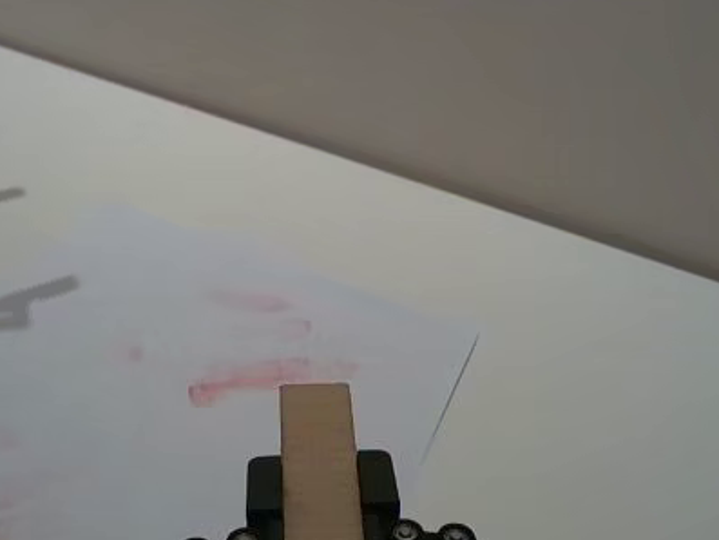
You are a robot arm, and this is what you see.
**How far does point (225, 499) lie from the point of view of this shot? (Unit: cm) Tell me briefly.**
The depth of point (225, 499) is 26.2 cm.

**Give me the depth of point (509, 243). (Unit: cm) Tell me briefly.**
Along the camera's viewing axis, point (509, 243) is 39.4 cm out.

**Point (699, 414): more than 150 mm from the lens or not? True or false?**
true

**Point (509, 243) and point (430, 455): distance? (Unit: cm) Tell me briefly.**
The segment joining point (509, 243) and point (430, 455) has a length of 14.5 cm.

